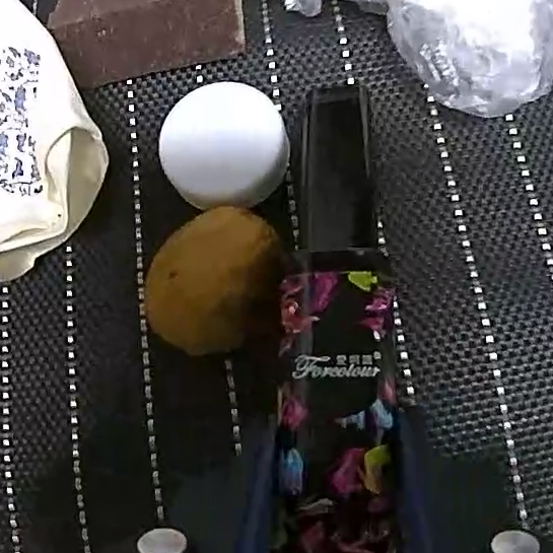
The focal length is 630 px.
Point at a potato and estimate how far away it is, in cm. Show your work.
Location: (210, 279)
Opposite edges: (206, 354), (221, 206)
Span in pixels = sqrt((221 - 206)^2 + (354 - 206)^2) = 149 px
Physical span ≈ 3.4 cm
Depth = focal length * physical span / span in pixels = 630 * 3.4 / 149 = 14.4 cm
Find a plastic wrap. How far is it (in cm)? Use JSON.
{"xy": [481, 4], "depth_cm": 13.6}
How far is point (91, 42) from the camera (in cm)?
14.5
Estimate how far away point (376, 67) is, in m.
0.164
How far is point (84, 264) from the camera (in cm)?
15.3
